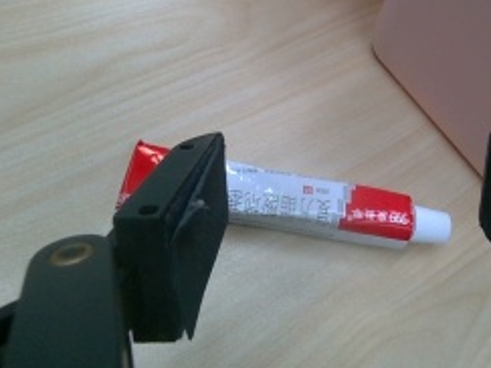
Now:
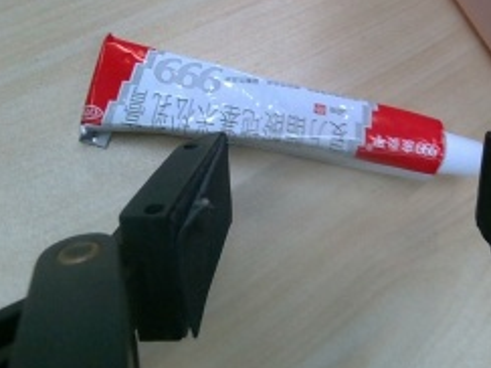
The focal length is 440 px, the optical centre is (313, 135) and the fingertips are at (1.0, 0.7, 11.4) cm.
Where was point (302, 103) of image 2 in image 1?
[293, 185]
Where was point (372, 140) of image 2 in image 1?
[352, 212]
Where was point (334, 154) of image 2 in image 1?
[321, 226]
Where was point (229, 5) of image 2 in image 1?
[233, 115]
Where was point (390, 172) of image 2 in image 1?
[372, 243]
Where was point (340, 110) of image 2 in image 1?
[324, 189]
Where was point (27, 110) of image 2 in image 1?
[73, 200]
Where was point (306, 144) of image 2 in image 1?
[297, 218]
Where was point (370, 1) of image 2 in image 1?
[347, 107]
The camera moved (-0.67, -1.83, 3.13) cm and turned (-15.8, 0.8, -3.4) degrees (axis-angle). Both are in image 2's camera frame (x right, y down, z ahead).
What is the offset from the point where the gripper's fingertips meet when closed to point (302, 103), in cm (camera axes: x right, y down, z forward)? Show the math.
Same point in image 1: (293, 185)
Lens distortion: small
Without the rotation = (293, 185) rotated by (15.8, -0.8, 3.4) degrees = (287, 61)
Parallax in y = 61 - 103 = -42 px
Pixels from centre = 61 - 135 = -74 px
Depth = (focal length · move down - pixels from centre · move ahead) / parallax = (440 · (-1.83) - (-74) · 3.13) / (-42) = (-805.2 - (-231.62)) / (-42) = -573.58 / (-42) = 13.7 cm
Right of the camera = (x - centre x) · depth / focal length = (302 - 313) · 13.7 / 440 = -0.3 cm
Down from the camera = (y - centre y) · depth / focal length = (103 - 135) · 13.7 / 440 = -1.0 cm
Offset = (right, down, depth) - fingertips = (-0.3, -1.0, 13.7) - (1.0, 0.7, 11.4) = (-1.3, -1.7, 2.3) cm
Between the fingers? no
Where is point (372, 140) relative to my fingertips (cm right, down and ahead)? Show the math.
Same point in image 1: (352, 212)
Lens distortion: small
Without the rotation = (352, 212) rotated by (15.8, -0.8, 3.4) degrees = (344, 92)
Parallax in y = 92 - 140 = -48 px
Pixels from centre = 92 - 135 = -43 px
Depth = (focal length · move down - pixels from centre · move ahead) / parallax = (440 · (-1.83) - (-43) · 3.13) / (-48) = (-805.2 - (-134.59)) / (-48) = -670.61 / (-48) = 14.0 cm
Right of the camera = (x - centre x) · depth / focal length = (372 - 313) · 14.0 / 440 = 1.9 cm
Down from the camera = (y - centre y) · depth / focal length = (140 - 135) · 14.0 / 440 = 0.2 cm
Offset = (right, down, depth) - fingertips = (1.9, 0.2, 14.0) - (1.0, 0.7, 11.4) = (0.9, -0.5, 2.6) cm
Between the fingers? no
